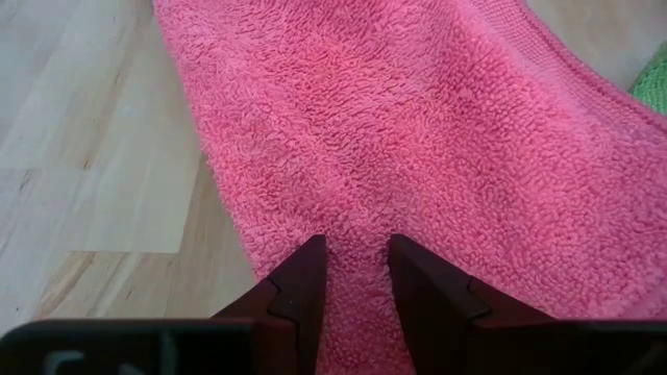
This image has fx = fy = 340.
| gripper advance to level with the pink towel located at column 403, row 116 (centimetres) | 3.6 |
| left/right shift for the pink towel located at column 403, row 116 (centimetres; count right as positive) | 1.7 |
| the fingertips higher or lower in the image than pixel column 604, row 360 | higher |
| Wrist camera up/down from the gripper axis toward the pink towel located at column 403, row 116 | up |
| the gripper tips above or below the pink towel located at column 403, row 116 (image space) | below |
